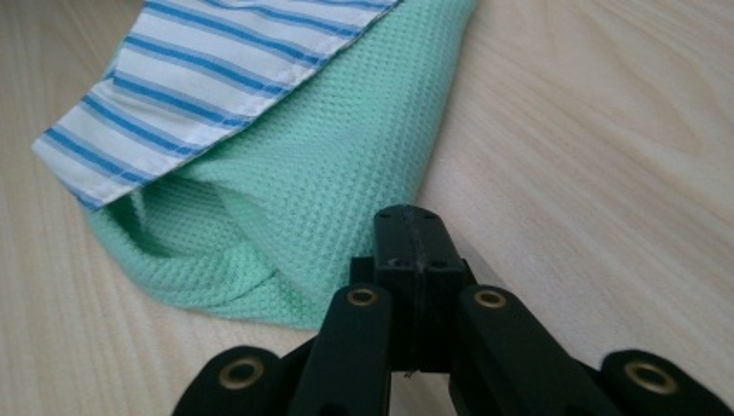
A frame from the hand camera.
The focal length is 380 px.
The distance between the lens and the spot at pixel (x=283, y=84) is 96 mm.
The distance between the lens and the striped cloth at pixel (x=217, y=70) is 109 mm.
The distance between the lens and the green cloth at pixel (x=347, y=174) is 90 mm.
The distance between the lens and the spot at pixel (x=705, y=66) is 130 mm.
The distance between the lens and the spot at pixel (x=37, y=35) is 188 mm.
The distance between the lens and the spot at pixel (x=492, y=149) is 127 mm.
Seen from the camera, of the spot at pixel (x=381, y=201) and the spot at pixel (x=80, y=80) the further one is the spot at pixel (x=80, y=80).
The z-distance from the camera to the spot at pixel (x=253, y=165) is 91 mm.
